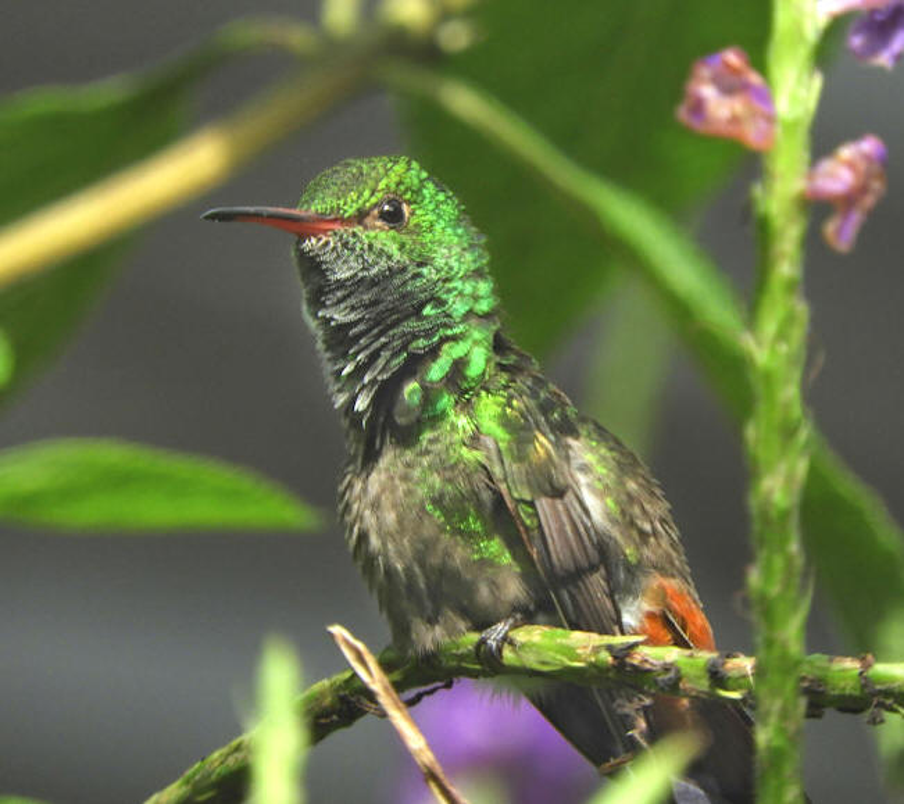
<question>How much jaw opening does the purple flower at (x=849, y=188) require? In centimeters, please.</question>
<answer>0.9 cm</answer>
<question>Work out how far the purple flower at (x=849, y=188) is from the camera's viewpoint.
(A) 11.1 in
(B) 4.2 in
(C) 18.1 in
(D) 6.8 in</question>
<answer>A</answer>
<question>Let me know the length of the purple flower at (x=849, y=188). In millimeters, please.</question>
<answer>14 mm</answer>
